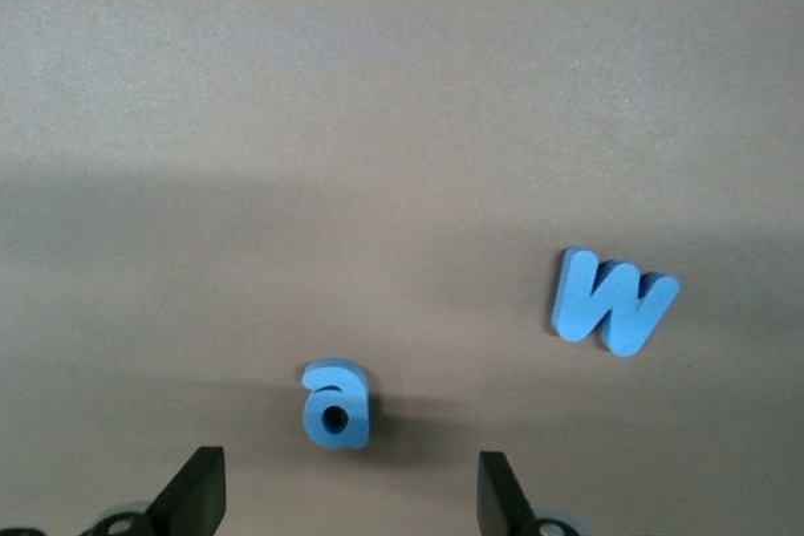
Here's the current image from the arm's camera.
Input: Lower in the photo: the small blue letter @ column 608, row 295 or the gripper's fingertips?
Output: The gripper's fingertips.
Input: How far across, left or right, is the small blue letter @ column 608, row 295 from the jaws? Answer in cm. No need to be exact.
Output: Right: 9 cm.
